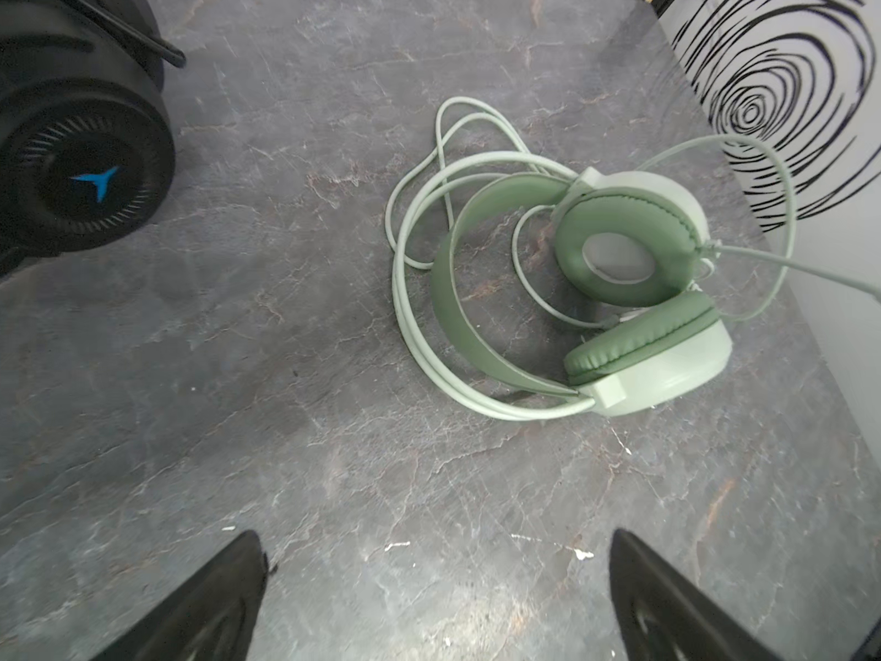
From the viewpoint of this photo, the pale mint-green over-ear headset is 219mm away.
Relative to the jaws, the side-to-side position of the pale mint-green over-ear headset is 122mm right.
